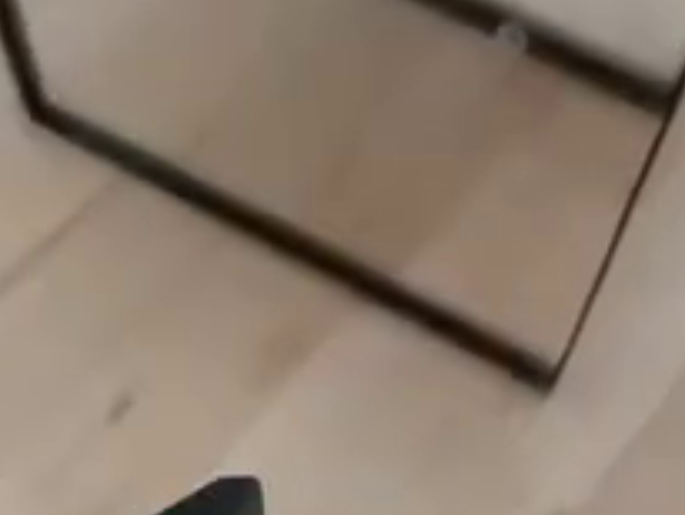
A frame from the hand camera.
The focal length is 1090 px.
Measured from the camera, the spot at (255, 332) is 0.349 meters away.
Relative to the camera, the spot at (312, 379) sits at a depth of 0.341 meters.
Between the spot at (395, 239) and the spot at (676, 18), the one closer to the camera is the spot at (676, 18).
The spot at (362, 18) and the spot at (255, 332) are 0.133 meters apart.
